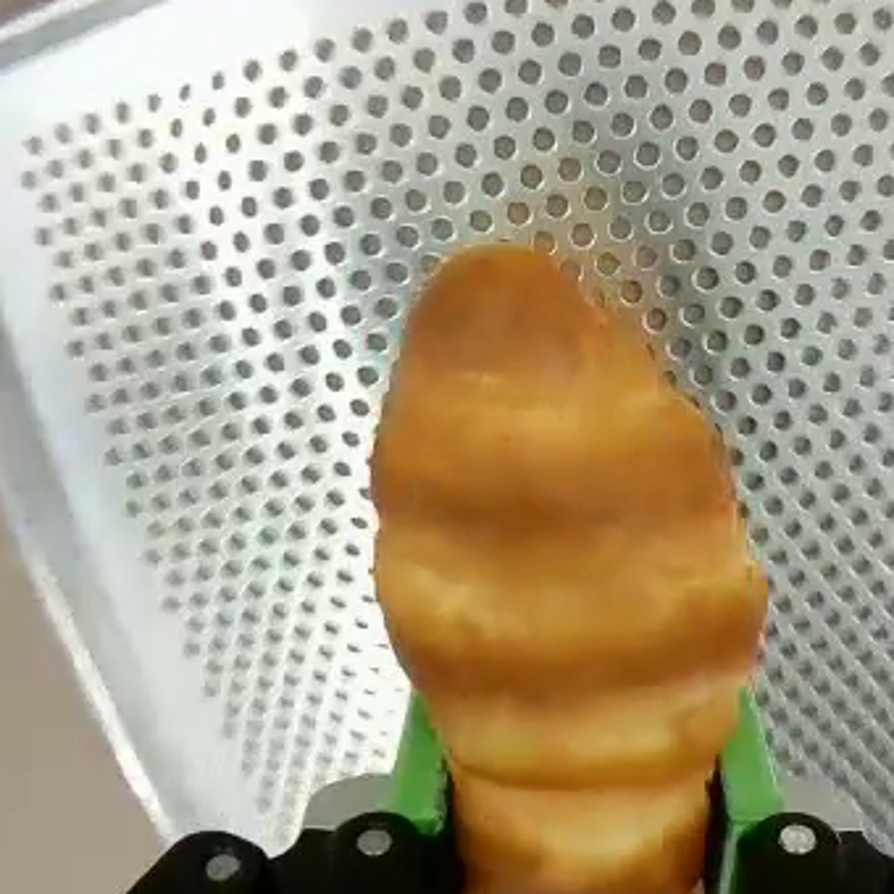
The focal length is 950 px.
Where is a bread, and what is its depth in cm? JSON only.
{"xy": [569, 585], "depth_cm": 10.5}
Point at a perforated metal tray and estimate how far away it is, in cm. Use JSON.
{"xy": [861, 98], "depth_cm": 18.3}
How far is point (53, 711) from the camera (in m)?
0.246
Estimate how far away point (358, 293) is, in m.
0.199
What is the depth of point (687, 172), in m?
0.189
